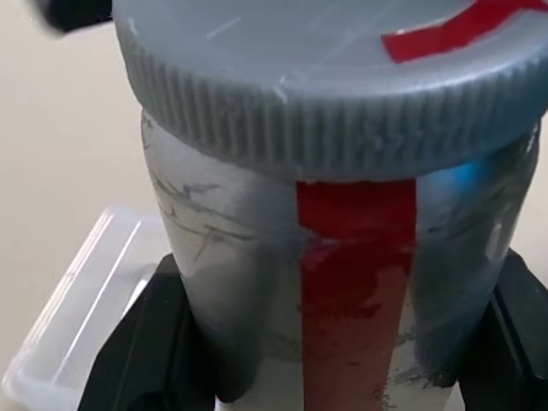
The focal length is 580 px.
Query: Estimate the camera's range to the spot at (239,206). Measure in millimeters. Just the number.
Result: 65
Query: How far is the spot at (50,169) located from the silver-grey bottle near (345,254) (millimeters)? Just the number.
Result: 289
Query: What's the distance from my viewpoint to the silver-grey bottle near (345,254) (millimeters)? Just the number.
Result: 66
Query: Is it the case that the spot at (76,328) lies farther from the camera than the spot at (146,304)?
Result: yes
Query: From this vantage point, how far off is the spot at (212,238) (millimeters)? Just the number.
Result: 71
Query: How far back from the lens is the spot at (50,169) (millimeters)? Just the number.
Result: 322
Query: How do the spot at (355,256) and the spot at (29,214) compare, which is closer to the camera?
Result: spot at (355,256)
Query: How far is it from the spot at (76,328) over to the spot at (355,256) (millimeters)? Just the number.
Result: 204
